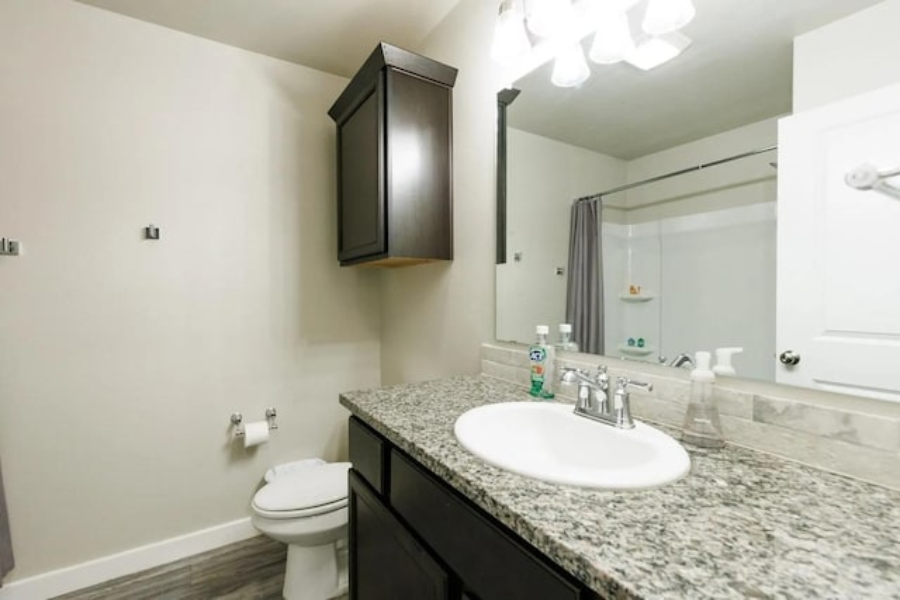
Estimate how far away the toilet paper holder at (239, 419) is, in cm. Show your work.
Opposite edges: (229, 425), (276, 417)
Physical size: about 23.3 cm
Size in pixels = sqrt((276 - 229)^2 + (425 - 417)^2) = 48 px
Focal length: about 390 px
Distance from the camera = focal length * physical size / size in pixels = 390 * 23.3 / 48 = 189.3 cm
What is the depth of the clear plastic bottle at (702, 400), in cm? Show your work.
Opposite edges: (703, 351), (702, 448)
Physical size: about 20.2 cm
Size in pixels = sqrt((703 - 702)^2 + (448 - 351)^2) = 97 px
Distance from the camera = focal length * physical size / size in pixels = 390 * 20.2 / 97 = 81.2 cm
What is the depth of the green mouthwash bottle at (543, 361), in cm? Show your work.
Opposite edges: (541, 325), (542, 398)
Physical size: about 22.8 cm
Size in pixels = sqrt((542 - 541)^2 + (398 - 325)^2) = 73 px
Distance from the camera = focal length * physical size / size in pixels = 390 * 22.8 / 73 = 121.8 cm
